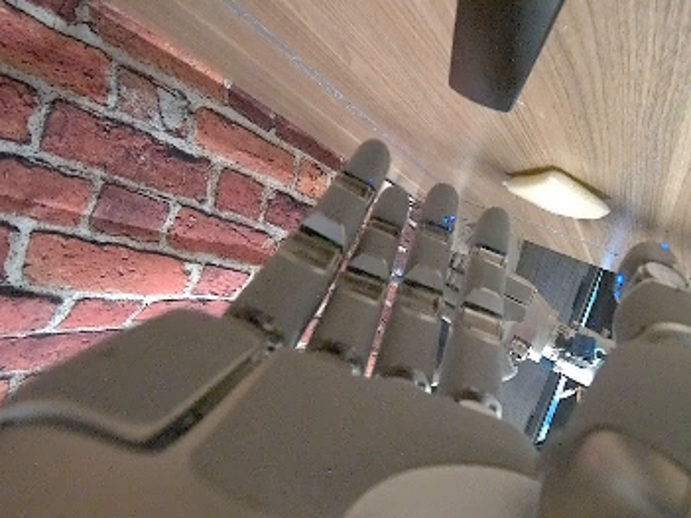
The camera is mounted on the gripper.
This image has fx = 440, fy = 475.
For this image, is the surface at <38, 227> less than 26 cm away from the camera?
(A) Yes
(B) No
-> (B)
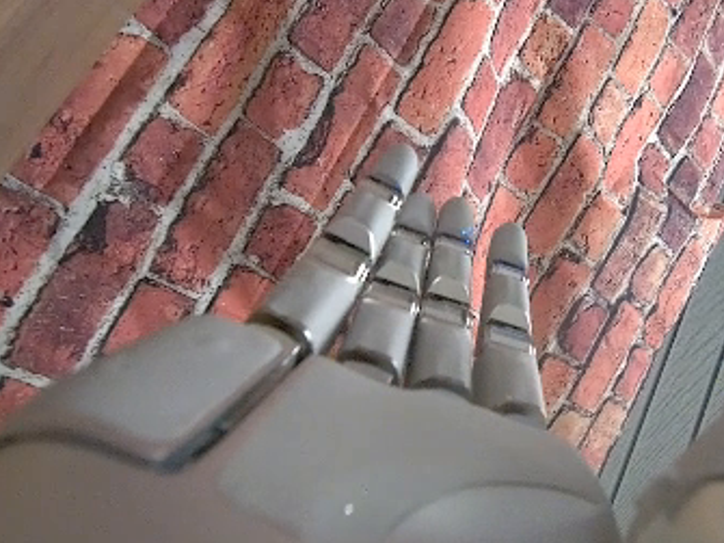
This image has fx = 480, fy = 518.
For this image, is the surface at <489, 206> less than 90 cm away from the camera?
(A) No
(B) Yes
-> (B)
